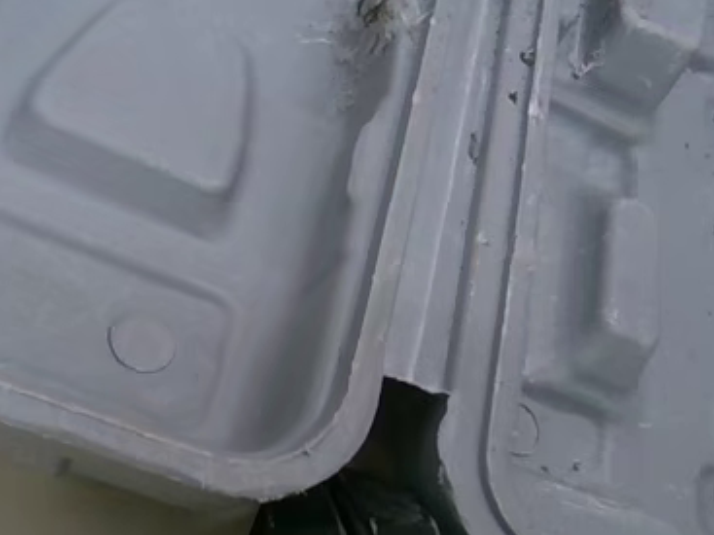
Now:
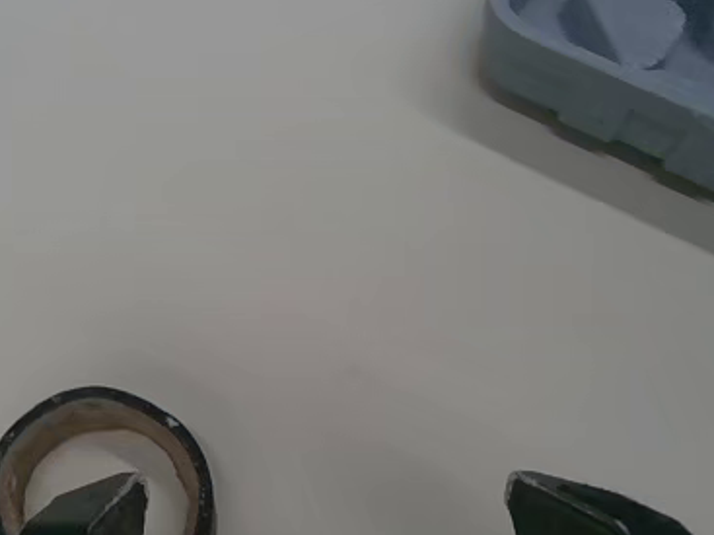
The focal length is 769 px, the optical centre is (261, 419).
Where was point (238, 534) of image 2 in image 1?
out of view
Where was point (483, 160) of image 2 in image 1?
out of view
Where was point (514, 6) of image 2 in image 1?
out of view
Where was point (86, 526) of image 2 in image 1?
on the gripper
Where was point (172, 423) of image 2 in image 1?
out of view
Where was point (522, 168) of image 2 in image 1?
out of view
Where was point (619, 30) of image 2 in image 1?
out of view
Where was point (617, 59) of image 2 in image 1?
out of view
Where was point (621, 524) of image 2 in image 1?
on the gripper
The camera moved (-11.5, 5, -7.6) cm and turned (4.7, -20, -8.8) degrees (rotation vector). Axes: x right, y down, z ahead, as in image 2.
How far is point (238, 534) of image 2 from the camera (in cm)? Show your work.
Match in image 1: out of view, so can't triangulate
Depth by eye ≈ 14.8 cm
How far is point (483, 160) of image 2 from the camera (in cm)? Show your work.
Match in image 1: out of view, so can't triangulate
Depth by eye ≈ 18.1 cm
